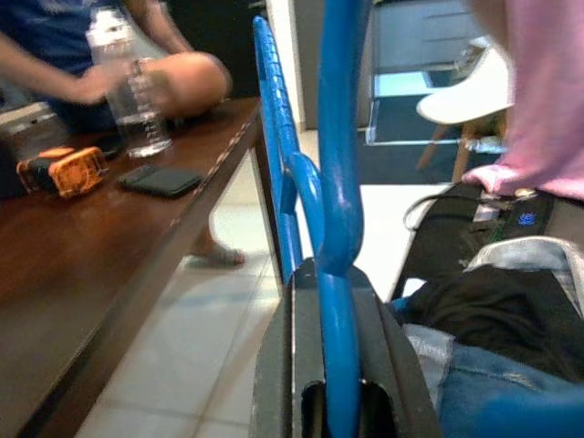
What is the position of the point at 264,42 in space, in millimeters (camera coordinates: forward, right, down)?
(179, -13, -83)

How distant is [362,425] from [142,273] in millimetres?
369

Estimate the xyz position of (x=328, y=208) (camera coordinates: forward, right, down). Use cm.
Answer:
(6.5, 0.7, -0.1)

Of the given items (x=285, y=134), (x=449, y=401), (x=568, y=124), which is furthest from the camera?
(x=568, y=124)

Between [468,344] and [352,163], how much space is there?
0.641ft

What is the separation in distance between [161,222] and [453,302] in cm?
34.5

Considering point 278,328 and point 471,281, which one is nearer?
point 278,328

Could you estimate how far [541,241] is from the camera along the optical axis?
271mm

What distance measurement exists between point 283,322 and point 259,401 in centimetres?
1.8

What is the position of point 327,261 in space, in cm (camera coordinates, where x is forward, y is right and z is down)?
(7.0, 0.7, 0.9)

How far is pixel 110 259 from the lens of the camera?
1.292 ft

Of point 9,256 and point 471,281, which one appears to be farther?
point 9,256

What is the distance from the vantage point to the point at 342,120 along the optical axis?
66mm

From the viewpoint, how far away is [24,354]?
30.0 centimetres

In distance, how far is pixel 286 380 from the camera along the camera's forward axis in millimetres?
67

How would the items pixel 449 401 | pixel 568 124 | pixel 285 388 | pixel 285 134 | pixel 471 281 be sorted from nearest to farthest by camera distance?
1. pixel 285 388
2. pixel 285 134
3. pixel 449 401
4. pixel 471 281
5. pixel 568 124

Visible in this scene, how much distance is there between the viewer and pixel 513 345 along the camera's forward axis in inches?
8.36

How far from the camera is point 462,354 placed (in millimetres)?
207

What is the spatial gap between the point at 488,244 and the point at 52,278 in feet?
1.402

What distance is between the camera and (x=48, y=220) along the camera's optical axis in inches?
19.01

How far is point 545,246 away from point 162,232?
0.380 metres

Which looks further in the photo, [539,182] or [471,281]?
[539,182]

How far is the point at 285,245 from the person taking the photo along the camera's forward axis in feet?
0.452
